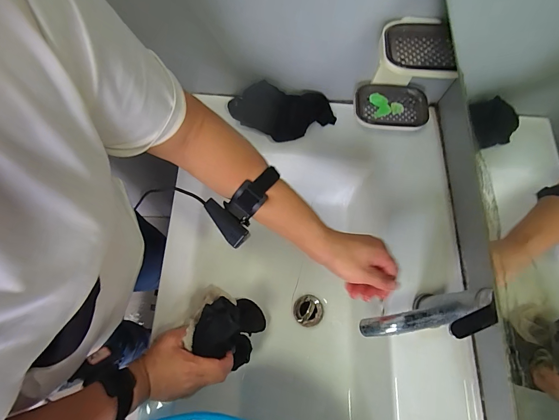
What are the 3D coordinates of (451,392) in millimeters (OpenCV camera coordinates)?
(261, 276, 488)

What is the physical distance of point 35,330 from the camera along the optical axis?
0.761 ft

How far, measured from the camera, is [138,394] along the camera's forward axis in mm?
413

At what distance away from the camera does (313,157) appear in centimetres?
62.5

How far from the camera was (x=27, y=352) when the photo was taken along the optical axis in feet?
0.76

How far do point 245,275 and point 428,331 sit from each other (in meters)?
0.36

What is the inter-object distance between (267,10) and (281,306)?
0.56 m

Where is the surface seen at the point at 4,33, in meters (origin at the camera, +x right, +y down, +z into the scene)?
(-0.146, -0.094, 0.171)

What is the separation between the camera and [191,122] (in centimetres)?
38.0

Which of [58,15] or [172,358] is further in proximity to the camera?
[172,358]

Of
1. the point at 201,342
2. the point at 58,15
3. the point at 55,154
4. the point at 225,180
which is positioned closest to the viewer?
the point at 58,15

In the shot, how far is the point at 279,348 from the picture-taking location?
0.64 m

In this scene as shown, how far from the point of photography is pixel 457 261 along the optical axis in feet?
1.81

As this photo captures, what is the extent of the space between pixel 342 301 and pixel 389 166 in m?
0.28

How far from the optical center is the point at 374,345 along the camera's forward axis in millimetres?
602

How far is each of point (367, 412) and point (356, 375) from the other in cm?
5.9

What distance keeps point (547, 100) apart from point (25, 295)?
2.832 ft

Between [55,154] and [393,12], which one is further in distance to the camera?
[393,12]

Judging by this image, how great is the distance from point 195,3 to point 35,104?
1.288 feet

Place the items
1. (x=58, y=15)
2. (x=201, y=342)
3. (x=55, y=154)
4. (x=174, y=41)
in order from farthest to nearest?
1. (x=174, y=41)
2. (x=201, y=342)
3. (x=55, y=154)
4. (x=58, y=15)

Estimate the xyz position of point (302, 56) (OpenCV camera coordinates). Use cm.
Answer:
(4.6, -30.9, 64.7)

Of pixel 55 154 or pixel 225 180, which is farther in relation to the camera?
pixel 225 180

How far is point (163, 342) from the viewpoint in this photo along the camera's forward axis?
0.45m
